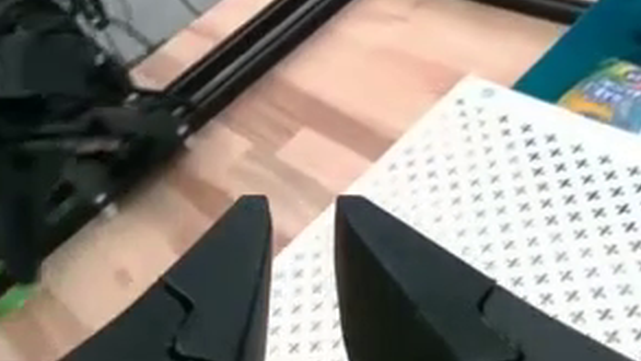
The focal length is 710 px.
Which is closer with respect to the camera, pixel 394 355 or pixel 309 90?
pixel 394 355

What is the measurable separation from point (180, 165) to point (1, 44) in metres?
0.35

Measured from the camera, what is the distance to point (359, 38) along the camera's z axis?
78.1 cm

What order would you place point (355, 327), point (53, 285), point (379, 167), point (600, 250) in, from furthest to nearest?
point (53, 285) → point (379, 167) → point (600, 250) → point (355, 327)

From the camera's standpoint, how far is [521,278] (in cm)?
37.3

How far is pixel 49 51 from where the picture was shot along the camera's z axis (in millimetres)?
372

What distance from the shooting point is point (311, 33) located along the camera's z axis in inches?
31.91

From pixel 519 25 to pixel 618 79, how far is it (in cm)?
15.8

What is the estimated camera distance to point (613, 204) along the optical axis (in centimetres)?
38.5

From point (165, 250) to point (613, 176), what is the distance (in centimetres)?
39.6

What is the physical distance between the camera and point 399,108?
68.8cm

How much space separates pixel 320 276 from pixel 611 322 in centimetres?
14.5

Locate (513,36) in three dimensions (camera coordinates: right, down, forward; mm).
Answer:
(186, -142, 709)

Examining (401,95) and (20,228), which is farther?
(401,95)

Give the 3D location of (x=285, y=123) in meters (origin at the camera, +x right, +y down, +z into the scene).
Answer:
(-0.037, -0.058, 0.720)

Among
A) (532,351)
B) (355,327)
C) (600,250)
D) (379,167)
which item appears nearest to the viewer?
(532,351)

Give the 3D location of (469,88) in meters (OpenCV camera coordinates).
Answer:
(0.095, -0.061, 0.473)

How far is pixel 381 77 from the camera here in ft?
2.38

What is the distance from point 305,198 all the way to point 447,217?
9.86 inches

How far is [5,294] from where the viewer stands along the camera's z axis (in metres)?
0.67

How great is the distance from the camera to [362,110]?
700mm

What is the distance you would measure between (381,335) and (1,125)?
358 millimetres

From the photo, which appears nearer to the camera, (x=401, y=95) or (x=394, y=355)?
(x=394, y=355)
